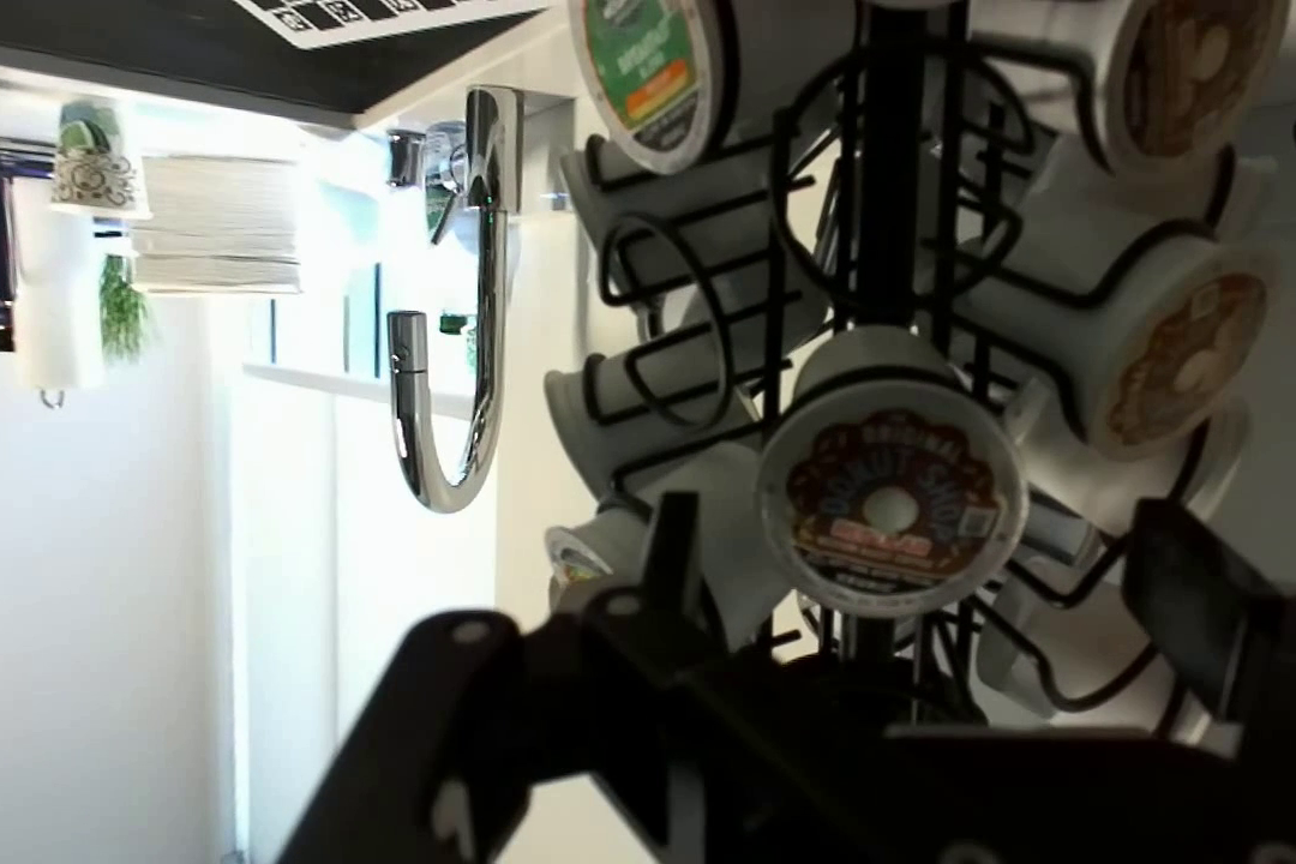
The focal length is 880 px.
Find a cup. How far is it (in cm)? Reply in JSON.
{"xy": [889, 493], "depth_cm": 15.9}
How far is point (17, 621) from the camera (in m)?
2.369
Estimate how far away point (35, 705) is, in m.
2.412
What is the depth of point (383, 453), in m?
1.733
